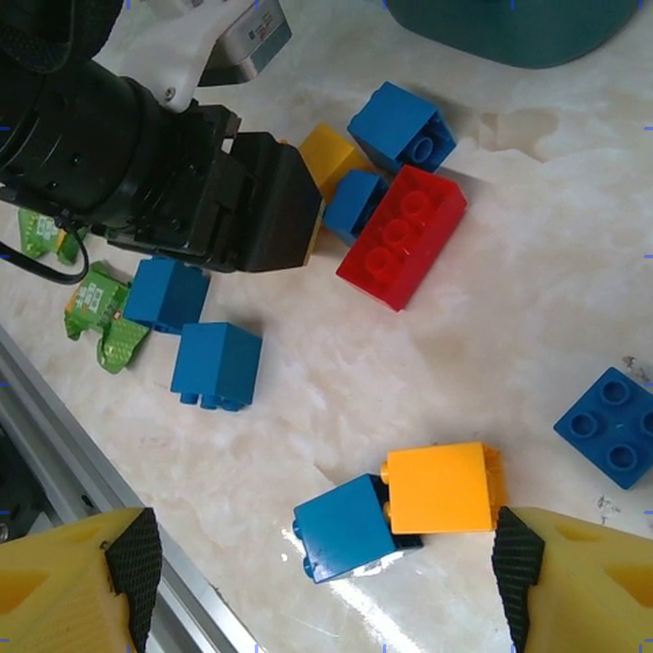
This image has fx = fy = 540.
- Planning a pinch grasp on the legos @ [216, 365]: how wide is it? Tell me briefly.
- Maybe 1.7 inches.
